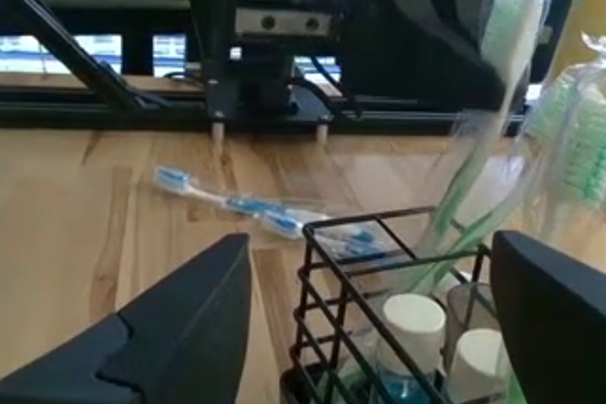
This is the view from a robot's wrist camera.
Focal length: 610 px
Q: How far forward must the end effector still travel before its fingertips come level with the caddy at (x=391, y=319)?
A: 8.4 cm
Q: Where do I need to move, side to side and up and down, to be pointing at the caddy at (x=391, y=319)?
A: right by 1.3 cm; down by 7.6 cm
